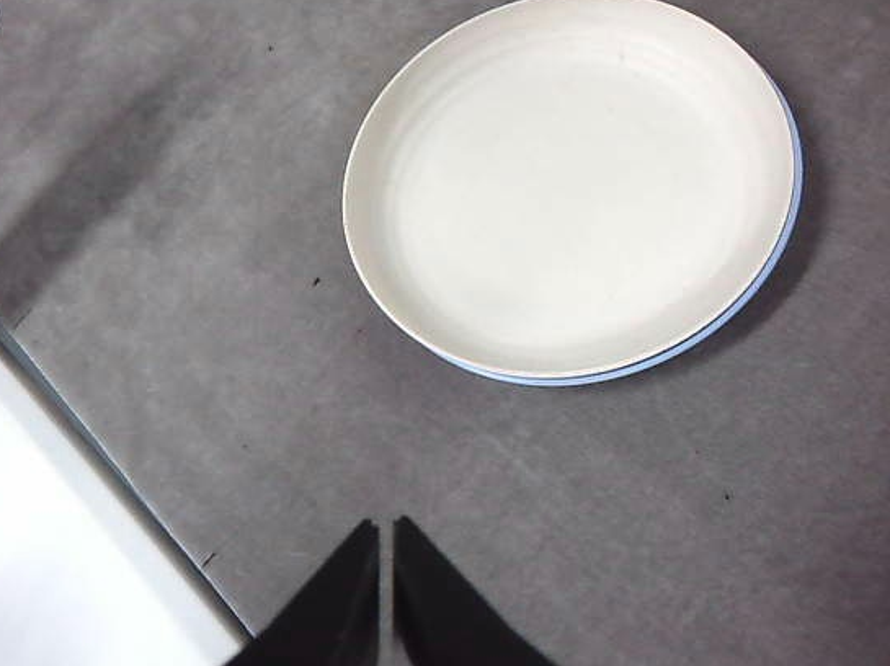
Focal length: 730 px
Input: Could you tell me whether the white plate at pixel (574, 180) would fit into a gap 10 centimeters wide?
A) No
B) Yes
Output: A) No
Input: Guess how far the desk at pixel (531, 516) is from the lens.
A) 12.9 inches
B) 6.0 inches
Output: A) 12.9 inches
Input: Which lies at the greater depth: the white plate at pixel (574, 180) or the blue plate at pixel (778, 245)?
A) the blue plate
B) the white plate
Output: B) the white plate
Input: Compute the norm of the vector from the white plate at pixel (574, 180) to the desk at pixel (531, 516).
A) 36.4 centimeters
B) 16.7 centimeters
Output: B) 16.7 centimeters
